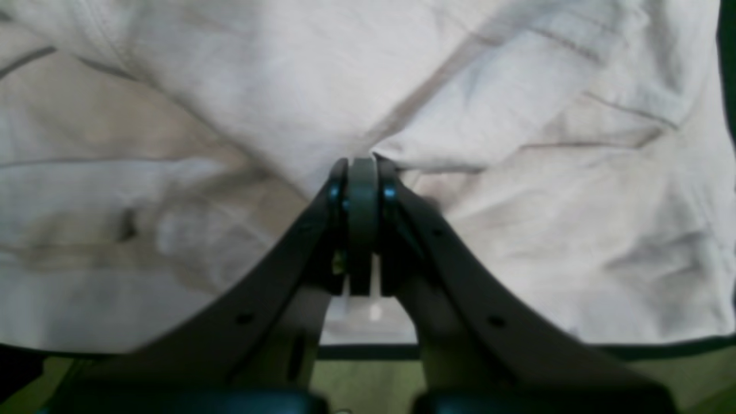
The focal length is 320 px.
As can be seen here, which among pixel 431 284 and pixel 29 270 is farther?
pixel 29 270

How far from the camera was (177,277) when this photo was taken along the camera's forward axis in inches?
6.13

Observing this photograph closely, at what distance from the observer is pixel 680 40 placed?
0.122m

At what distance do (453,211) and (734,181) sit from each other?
12.3cm

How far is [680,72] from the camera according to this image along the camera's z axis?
0.124m

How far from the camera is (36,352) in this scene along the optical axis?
169 mm

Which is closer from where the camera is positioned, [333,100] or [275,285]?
[275,285]

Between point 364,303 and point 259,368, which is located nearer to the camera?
point 259,368

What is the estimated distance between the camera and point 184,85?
0.125 metres

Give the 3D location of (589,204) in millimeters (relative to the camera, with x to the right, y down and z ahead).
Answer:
(96, -1, 136)

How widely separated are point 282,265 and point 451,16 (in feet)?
0.385

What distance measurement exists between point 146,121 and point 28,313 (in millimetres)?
127

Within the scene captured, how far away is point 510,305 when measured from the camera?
0.200 ft

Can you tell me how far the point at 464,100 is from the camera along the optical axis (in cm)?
12.8

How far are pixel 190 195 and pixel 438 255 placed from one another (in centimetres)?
11.9

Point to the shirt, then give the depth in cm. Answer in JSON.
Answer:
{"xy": [230, 87], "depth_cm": 12.7}

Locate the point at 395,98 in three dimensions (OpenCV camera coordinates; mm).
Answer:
(11, -46, 134)

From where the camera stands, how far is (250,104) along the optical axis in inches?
5.04
